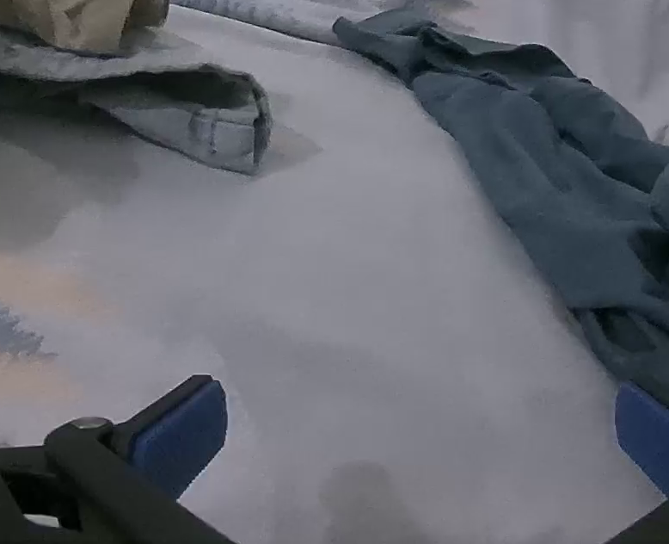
the surface at (x=590, y=9) depth (from camera)	645 mm
the surface at (x=275, y=416) depth estimate	210 mm
the surface at (x=471, y=423) depth from viewpoint	232 mm
distance from the surface at (x=590, y=495) to the surface at (x=471, y=423)	54 mm
the surface at (x=417, y=385) depth value	240 mm
3D distance between the surface at (x=268, y=39) and the surface at (x=417, y=385)	300 mm
the surface at (x=268, y=39) z distance from camera	440 mm
measured distance the surface at (x=275, y=416) to the surface at (x=590, y=9)	634 mm
